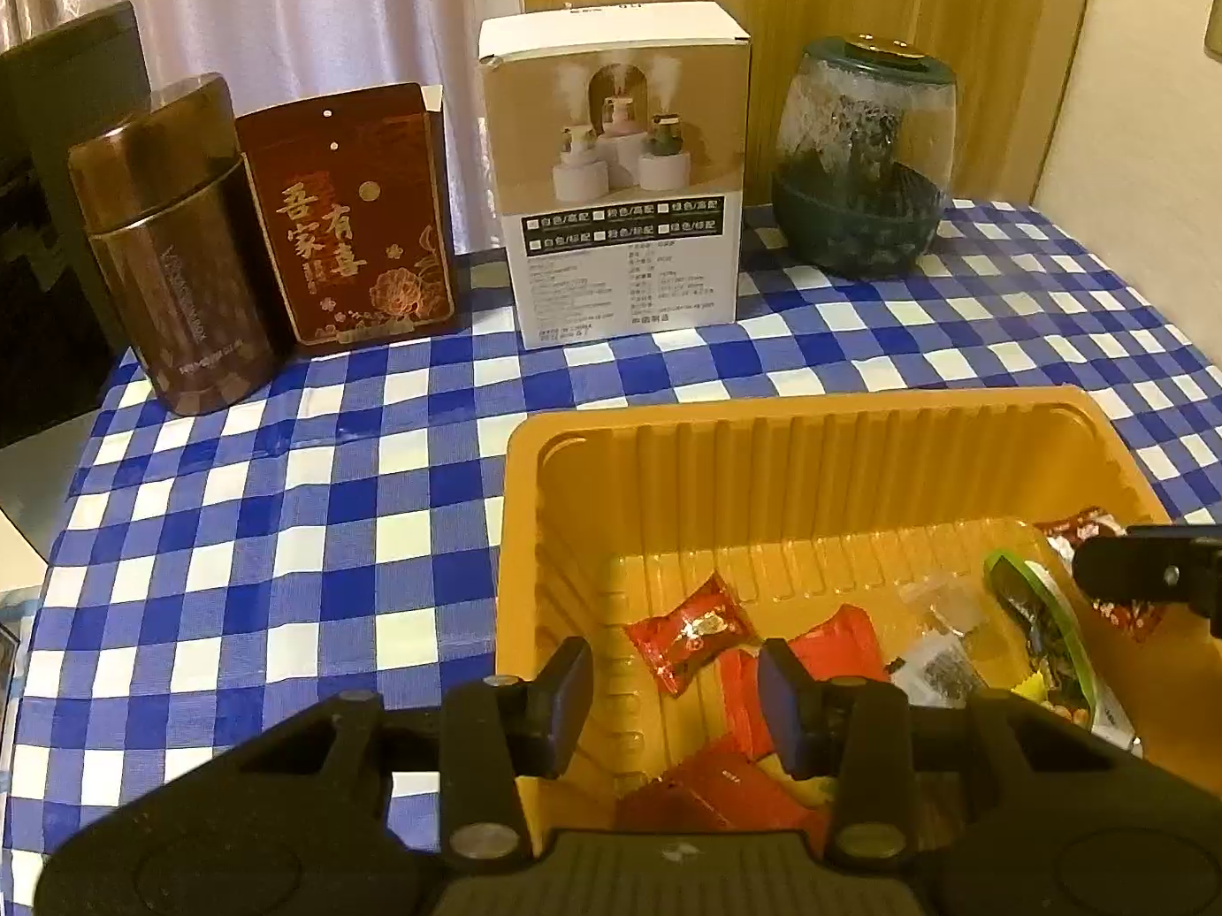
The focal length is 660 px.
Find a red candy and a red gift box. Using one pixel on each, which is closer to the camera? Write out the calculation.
Red candy: pixel (692, 631), depth ~ 25.3 cm
Red gift box: pixel (352, 216), depth ~ 31.4 cm
Compare the depths: 25.3 < 31.4
Closer: red candy
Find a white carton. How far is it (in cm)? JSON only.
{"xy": [622, 180], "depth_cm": 31.6}
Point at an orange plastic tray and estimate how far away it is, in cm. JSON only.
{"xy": [785, 406], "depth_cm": 26.7}
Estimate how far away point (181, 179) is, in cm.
25.0
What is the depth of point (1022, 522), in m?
0.307
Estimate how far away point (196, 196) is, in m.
0.261
